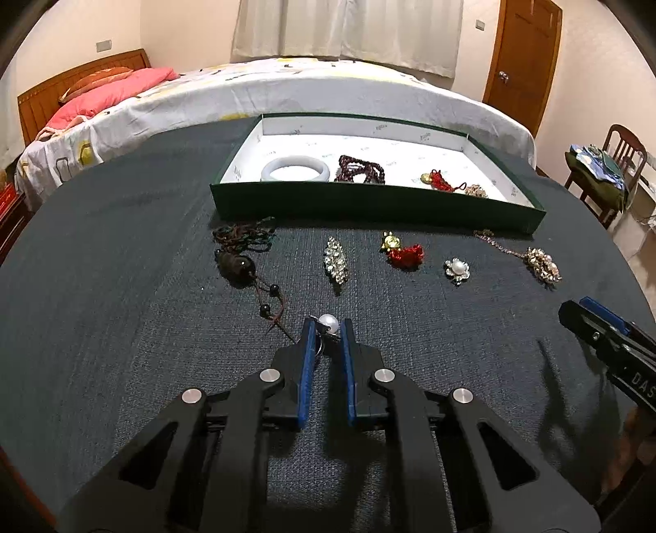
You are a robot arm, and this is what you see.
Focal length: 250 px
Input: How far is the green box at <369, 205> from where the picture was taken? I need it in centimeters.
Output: Estimated at 19.1 centimeters.
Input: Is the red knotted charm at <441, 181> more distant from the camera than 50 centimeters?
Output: No.
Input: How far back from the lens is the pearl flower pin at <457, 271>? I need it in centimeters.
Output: 16.8 centimeters or so.
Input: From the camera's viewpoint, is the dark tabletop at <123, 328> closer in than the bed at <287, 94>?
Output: Yes.
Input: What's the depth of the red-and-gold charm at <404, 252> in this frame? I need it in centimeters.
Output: Approximately 17.0 centimeters.
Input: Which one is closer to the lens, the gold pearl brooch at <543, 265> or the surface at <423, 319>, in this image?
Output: the surface at <423, 319>
